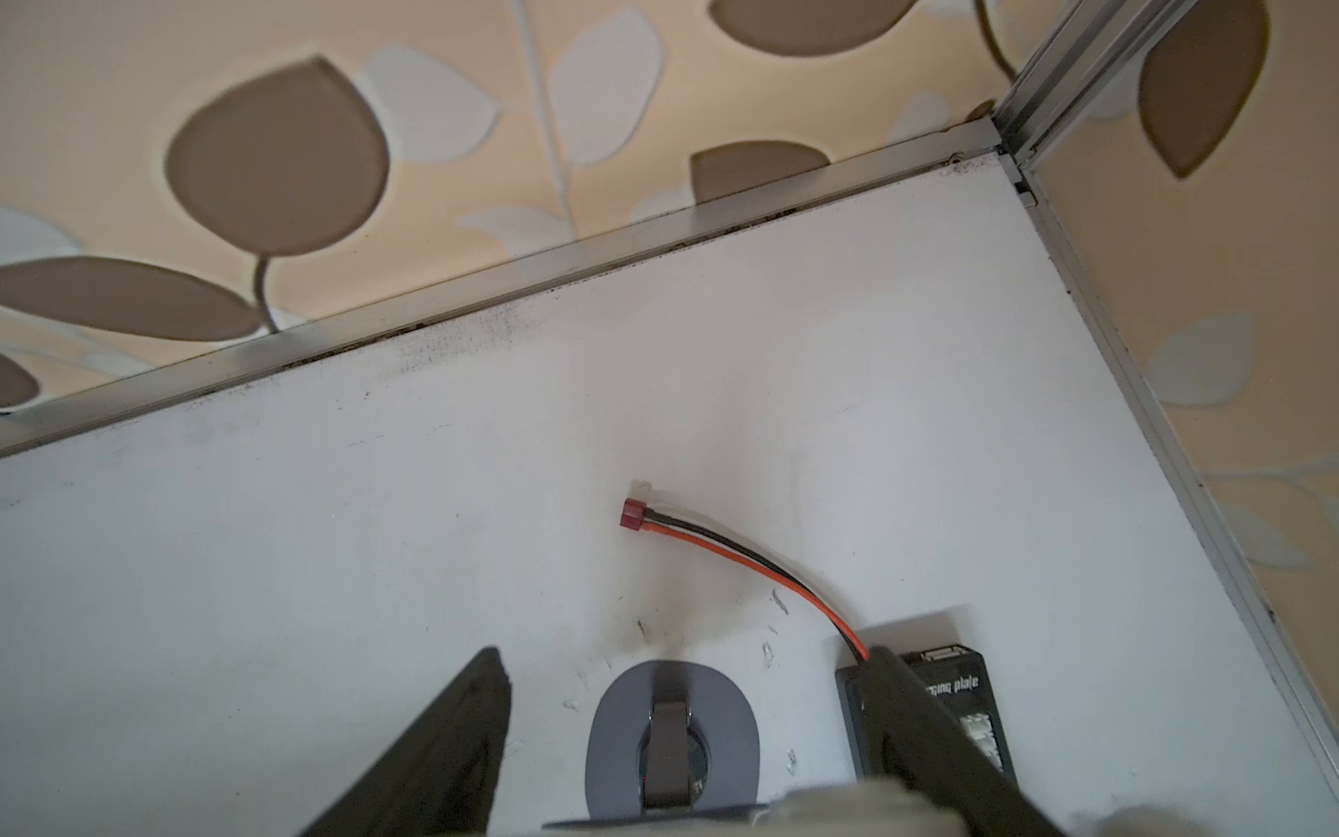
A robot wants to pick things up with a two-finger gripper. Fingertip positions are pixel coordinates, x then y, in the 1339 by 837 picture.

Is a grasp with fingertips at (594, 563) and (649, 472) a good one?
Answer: No

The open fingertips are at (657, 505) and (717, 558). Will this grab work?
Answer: No

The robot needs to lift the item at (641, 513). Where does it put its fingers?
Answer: [[732, 598], [748, 512]]

